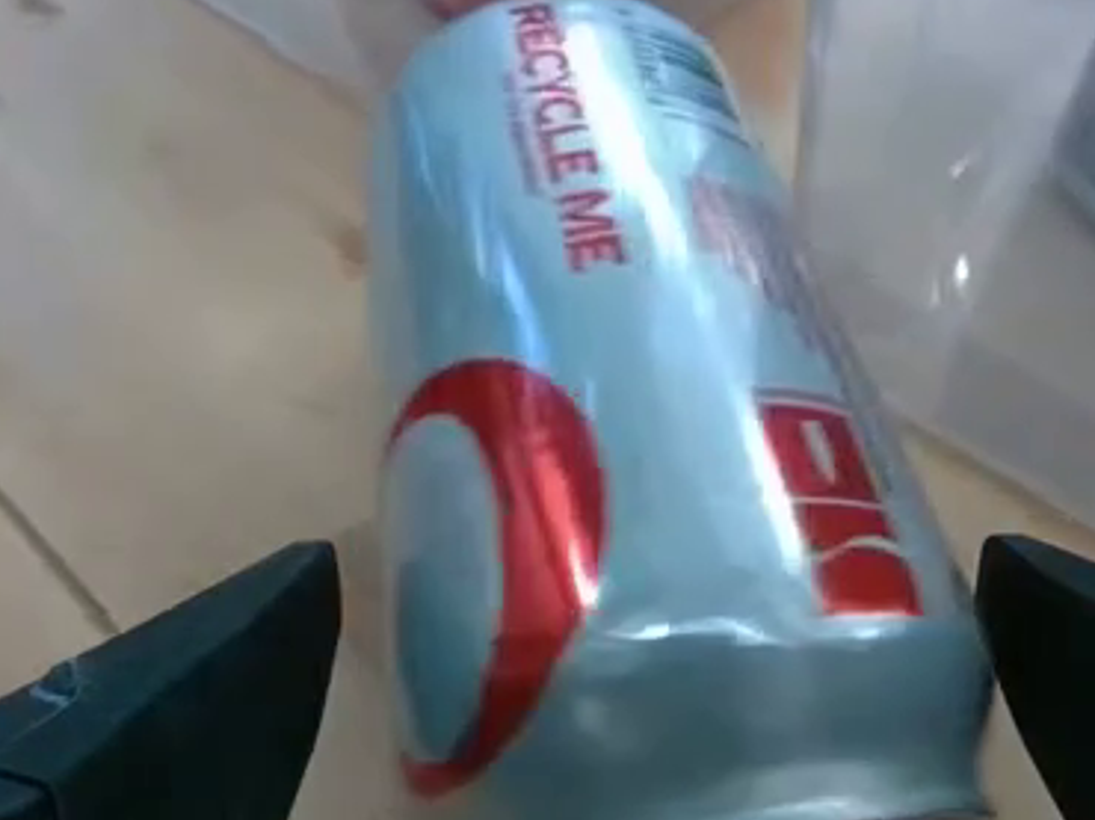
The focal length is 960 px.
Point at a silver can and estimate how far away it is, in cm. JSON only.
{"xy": [643, 433], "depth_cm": 9.0}
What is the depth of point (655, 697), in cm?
7.8
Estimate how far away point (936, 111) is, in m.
0.23
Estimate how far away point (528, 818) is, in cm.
8.0
